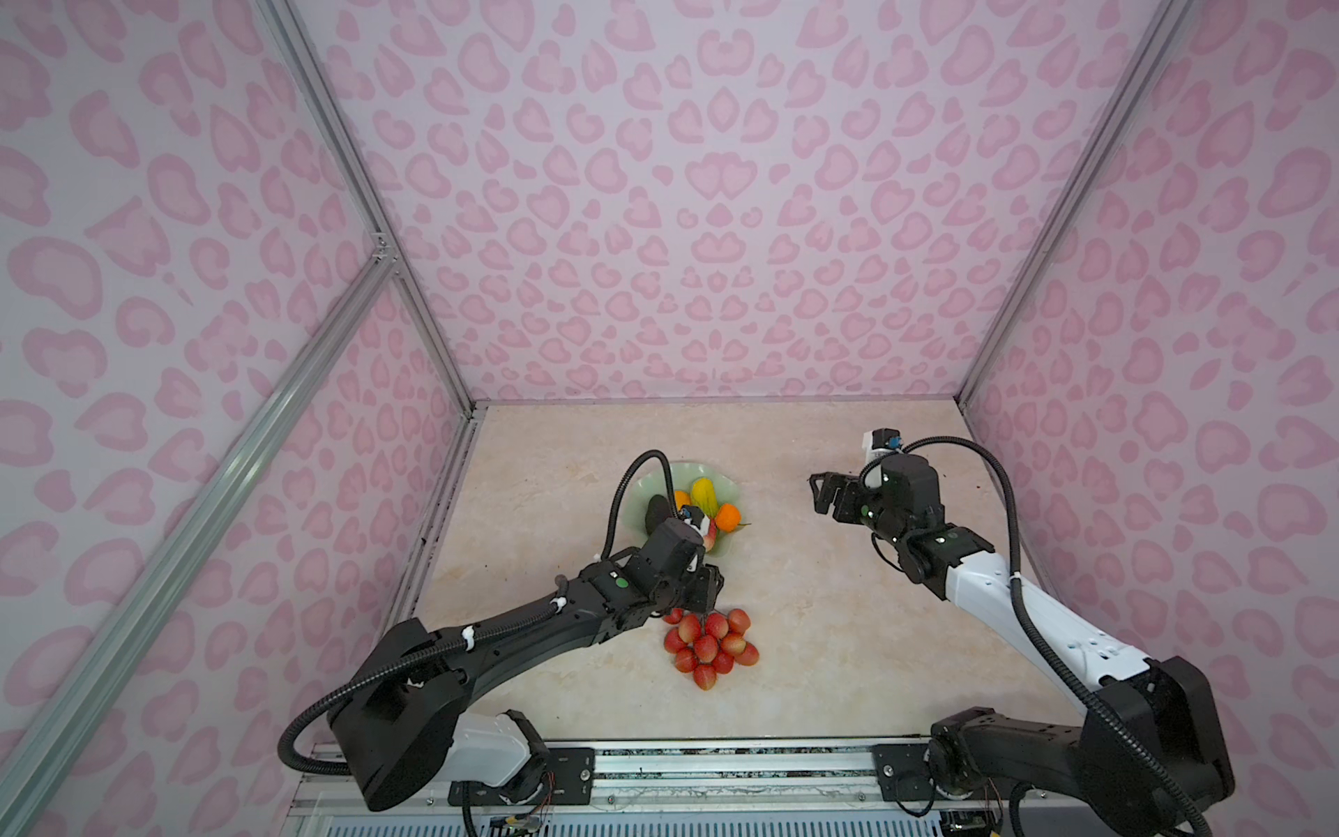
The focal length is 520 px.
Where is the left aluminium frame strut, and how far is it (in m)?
(379, 264), 0.909 m
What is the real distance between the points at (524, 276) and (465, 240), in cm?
11.7
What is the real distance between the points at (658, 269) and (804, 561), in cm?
62.5
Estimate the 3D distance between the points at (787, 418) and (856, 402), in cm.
17.8
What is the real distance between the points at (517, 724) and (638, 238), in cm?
81.0
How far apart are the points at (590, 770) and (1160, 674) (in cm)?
67.8
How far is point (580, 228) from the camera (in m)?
0.95
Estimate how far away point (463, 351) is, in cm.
115.6
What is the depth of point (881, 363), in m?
1.20
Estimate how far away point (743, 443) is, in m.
1.16
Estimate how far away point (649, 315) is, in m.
1.09
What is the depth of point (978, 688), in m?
0.83
